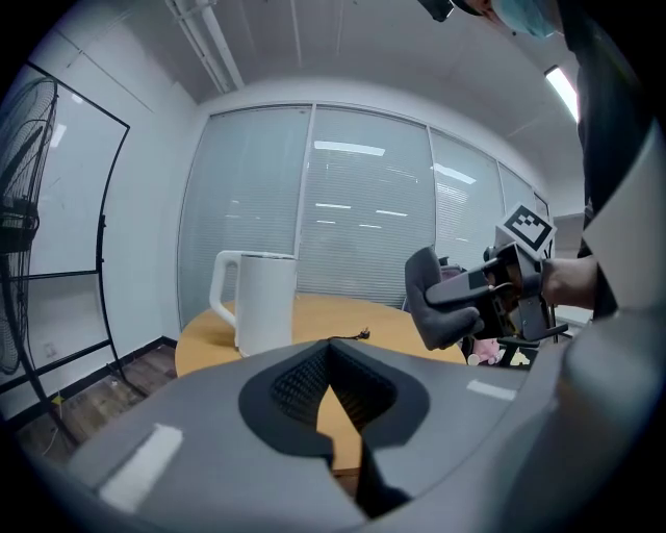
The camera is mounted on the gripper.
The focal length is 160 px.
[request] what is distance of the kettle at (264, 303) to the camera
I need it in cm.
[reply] 31.4 centimetres.
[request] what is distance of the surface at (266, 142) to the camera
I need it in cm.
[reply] 105.7 centimetres.
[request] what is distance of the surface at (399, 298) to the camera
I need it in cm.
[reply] 114.5 centimetres.
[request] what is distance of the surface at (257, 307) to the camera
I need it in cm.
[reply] 31.1 centimetres.
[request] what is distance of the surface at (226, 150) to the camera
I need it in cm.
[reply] 103.7 centimetres.
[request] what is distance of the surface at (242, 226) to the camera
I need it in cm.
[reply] 107.2 centimetres.
